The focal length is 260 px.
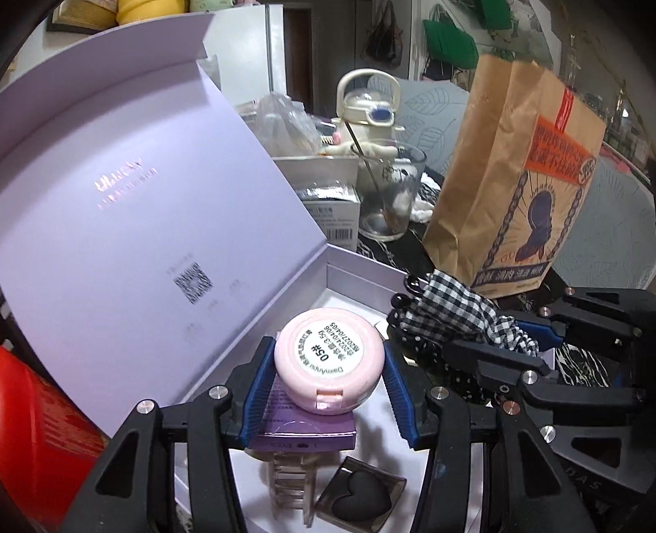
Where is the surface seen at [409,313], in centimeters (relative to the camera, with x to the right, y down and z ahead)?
(4.2, 2.4, 12.5)

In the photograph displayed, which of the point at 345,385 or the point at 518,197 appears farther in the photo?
the point at 518,197

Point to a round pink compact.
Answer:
[330,364]

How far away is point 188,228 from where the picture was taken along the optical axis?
0.142 meters

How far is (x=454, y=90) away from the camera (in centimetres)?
47.5

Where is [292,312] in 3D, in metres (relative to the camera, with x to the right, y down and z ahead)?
(-0.029, 0.037, 0.205)

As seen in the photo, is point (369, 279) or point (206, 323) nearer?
point (206, 323)

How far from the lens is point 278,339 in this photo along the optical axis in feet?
0.354

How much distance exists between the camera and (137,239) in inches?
4.69

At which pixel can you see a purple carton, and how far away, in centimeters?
(303, 428), 9.0 centimeters

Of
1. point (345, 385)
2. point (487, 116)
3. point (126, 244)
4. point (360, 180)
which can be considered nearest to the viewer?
point (345, 385)

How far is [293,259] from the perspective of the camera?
0.636 ft

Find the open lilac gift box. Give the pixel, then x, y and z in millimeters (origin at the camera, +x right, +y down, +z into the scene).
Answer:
(357,283), at (26, 15, 229)

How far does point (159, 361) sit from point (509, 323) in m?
0.185

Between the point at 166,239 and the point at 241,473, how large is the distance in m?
0.167

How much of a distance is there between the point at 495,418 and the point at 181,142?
0.745 feet

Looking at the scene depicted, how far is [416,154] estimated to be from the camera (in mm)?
279

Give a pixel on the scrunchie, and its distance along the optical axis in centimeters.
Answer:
[456,312], 10.3 centimeters

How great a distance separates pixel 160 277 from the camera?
12.6 cm

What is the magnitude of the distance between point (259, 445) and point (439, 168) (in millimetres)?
612

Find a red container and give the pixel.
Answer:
(33, 420)

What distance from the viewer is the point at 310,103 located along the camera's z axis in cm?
312.0

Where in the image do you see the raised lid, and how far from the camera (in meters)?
[132, 229], 0.117 meters
